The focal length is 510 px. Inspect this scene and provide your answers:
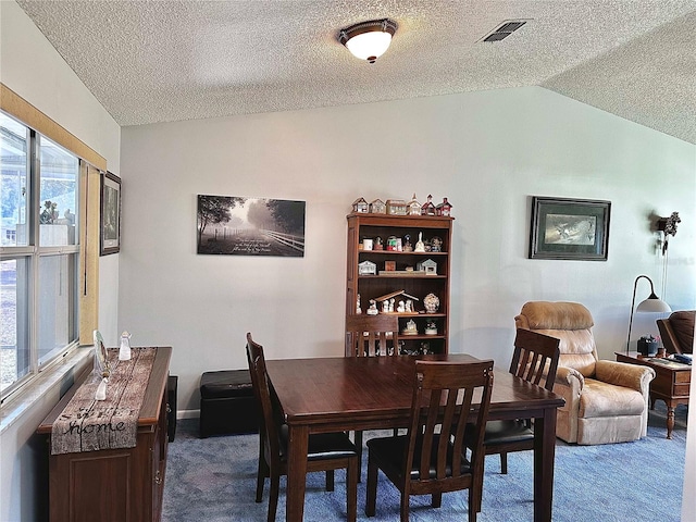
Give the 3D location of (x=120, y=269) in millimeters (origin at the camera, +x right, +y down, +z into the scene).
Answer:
(-1840, 66, 4098)

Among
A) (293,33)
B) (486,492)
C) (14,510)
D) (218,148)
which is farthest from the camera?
(218,148)

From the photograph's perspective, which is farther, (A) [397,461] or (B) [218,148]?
(B) [218,148]

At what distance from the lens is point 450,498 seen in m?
3.05

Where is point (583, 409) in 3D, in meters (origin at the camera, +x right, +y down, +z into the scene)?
(1.80, 1.14, 3.89)

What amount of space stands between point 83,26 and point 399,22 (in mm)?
1558

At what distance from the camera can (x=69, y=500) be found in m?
1.96

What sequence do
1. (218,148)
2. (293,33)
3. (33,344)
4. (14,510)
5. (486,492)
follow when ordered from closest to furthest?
(14,510) → (33,344) → (293,33) → (486,492) → (218,148)

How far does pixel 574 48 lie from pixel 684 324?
9.81ft

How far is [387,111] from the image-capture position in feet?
15.3

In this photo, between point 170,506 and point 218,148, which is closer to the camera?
point 170,506

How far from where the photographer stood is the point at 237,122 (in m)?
4.28

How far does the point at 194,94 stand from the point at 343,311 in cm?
221

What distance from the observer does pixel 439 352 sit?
472 cm

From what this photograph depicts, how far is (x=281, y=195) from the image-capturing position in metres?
4.40

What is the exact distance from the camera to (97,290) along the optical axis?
3105 mm

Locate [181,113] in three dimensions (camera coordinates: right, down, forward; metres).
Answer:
(-1.28, -1.13, 3.88)

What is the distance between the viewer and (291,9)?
2.34m

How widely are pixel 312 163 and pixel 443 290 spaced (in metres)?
1.65

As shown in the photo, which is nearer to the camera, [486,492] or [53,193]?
[53,193]

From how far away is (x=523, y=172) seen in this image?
5062 millimetres

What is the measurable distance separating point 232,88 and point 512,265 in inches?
125

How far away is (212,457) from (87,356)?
3.97 ft
